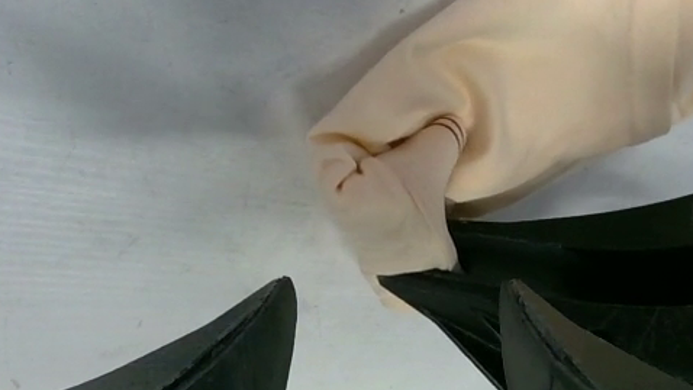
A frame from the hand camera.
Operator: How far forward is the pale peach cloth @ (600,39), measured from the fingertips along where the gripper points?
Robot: 0.102 meters
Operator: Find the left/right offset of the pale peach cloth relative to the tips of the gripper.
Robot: right 0.069 meters
